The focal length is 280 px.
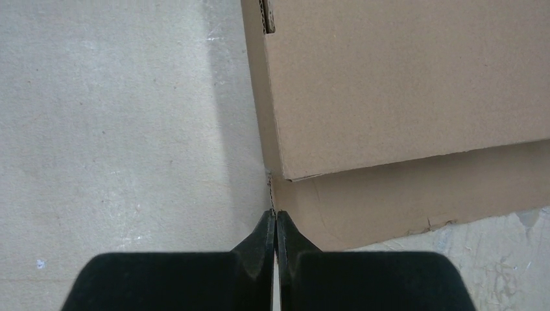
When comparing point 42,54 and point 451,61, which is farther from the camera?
point 42,54

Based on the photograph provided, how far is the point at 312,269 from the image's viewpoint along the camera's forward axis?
0.034 m

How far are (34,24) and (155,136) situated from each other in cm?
8.6

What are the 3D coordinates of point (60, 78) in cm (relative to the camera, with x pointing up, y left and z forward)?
(4.6, 12.3, 15.6)

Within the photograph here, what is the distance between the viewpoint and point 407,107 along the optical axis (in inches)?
4.95

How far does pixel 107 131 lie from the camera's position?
6.37 inches

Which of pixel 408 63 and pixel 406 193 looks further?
pixel 406 193

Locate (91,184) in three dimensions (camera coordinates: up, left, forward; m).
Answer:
(-0.014, 0.110, 0.162)

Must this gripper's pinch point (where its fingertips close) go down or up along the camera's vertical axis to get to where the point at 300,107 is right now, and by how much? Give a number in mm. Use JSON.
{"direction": "up", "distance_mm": 48}

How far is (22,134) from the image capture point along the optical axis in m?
0.154

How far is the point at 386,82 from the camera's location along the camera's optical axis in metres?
0.124

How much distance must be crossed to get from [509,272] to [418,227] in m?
0.094

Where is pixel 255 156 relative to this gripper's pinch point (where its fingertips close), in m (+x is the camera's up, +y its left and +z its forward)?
(0.028, 0.013, 0.030)

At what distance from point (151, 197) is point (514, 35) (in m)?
0.212

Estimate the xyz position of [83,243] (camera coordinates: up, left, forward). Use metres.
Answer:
(-0.050, 0.115, 0.163)

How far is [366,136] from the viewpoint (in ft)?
0.403

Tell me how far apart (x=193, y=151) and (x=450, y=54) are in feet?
0.475

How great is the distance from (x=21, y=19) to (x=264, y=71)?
14.3 cm

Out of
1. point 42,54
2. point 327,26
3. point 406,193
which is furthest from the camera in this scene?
point 406,193

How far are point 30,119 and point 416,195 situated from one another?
241mm

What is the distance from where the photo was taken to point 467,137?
13.2cm

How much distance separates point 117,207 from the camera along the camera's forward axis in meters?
0.165

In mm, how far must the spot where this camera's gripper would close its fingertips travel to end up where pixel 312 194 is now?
42

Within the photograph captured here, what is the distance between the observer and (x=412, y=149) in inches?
5.00

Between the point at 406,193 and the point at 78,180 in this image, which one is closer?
the point at 78,180

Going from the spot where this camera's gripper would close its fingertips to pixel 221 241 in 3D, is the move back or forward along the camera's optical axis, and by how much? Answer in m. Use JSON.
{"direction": "forward", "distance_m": 0.029}

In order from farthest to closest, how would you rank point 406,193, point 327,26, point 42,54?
point 406,193 → point 42,54 → point 327,26
